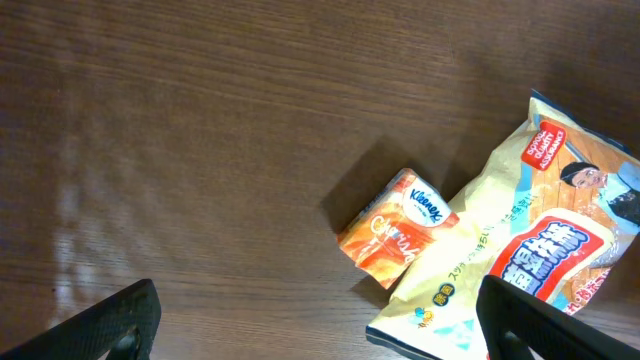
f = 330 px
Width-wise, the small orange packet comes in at 5 centimetres.
